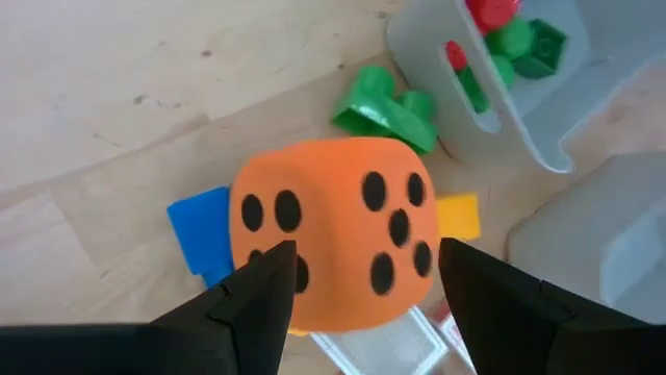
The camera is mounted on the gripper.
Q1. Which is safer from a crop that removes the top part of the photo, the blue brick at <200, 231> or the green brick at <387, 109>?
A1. the blue brick

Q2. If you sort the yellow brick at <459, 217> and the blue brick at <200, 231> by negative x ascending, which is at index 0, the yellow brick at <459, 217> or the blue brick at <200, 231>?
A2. the yellow brick

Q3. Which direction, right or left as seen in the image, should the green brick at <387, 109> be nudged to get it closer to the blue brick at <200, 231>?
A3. left

